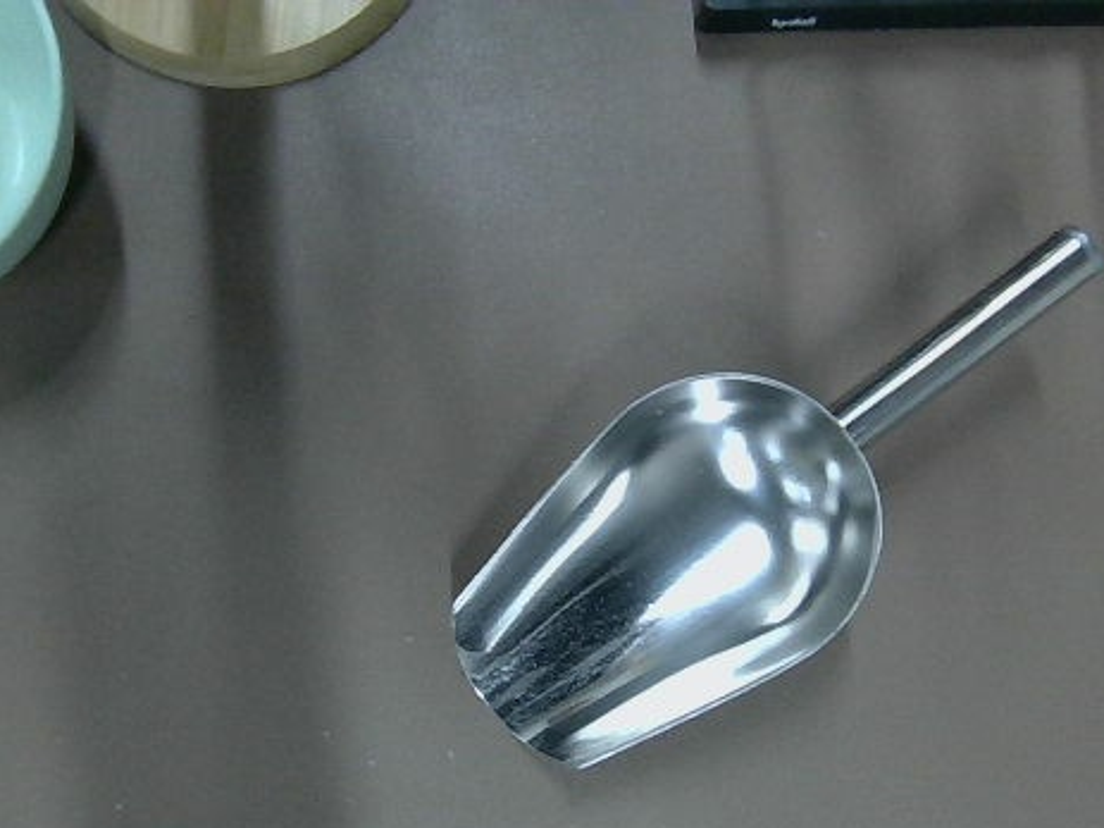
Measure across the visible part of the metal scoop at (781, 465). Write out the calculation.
Physical size ~ 8.3 cm
Edge pixels: (693, 377), (877, 561)
Size in the image = sqrt((877 - 693)**2 + (561 - 377)**2) = 260 px
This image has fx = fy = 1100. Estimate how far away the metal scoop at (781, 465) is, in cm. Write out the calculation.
Distance = focal length * physical size / size in the image = 1100 * 8.3 / 260 = 35.1 cm
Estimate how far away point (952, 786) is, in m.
0.394
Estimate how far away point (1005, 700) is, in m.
0.395
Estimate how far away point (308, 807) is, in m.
0.386
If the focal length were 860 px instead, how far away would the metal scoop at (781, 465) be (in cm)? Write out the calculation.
Distance = focal length * physical size / size in the image = 860 * 8.3 / 260 = 27.5 cm
